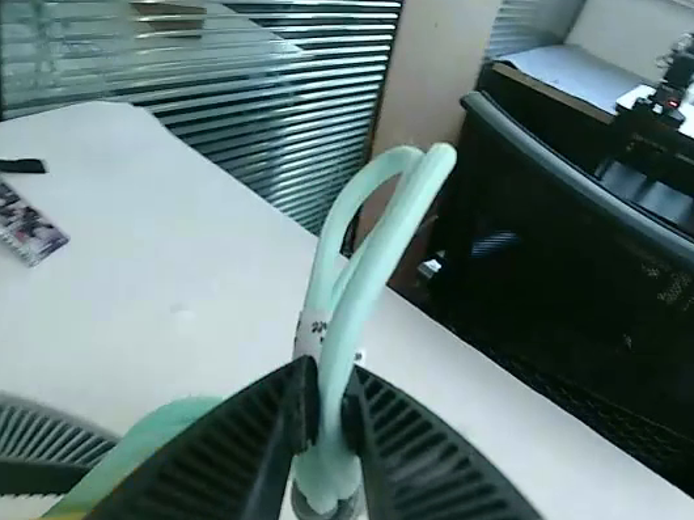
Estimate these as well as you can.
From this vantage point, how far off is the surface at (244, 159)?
Around 115 centimeters.
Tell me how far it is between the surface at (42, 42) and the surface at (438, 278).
Around 61 centimeters.
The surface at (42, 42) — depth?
Around 77 centimeters.
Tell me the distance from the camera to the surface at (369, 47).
Around 123 centimeters.
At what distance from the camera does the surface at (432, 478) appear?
Around 9 centimeters.
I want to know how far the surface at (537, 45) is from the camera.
Around 185 centimeters.
